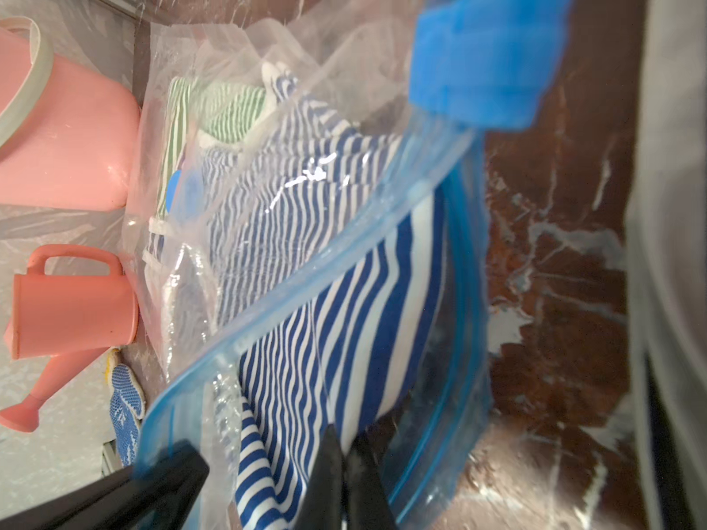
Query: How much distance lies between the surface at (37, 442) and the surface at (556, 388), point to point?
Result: approximately 71.9 centimeters
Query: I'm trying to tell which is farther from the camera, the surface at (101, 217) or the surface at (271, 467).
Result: the surface at (101, 217)
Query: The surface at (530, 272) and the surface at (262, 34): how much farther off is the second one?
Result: approximately 10.1 centimeters
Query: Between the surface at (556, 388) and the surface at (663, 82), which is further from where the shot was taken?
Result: the surface at (556, 388)
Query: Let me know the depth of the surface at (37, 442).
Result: approximately 45.9 centimeters
